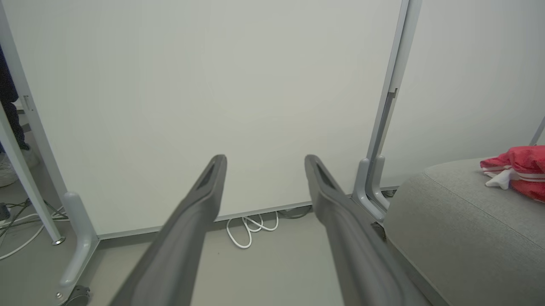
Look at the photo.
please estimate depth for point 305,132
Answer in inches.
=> 26.3
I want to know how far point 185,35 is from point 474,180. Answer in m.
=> 0.738
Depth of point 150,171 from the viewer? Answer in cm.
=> 58.2
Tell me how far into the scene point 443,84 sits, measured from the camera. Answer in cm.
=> 74.8
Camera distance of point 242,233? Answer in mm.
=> 742
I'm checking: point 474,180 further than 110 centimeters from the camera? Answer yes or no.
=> No
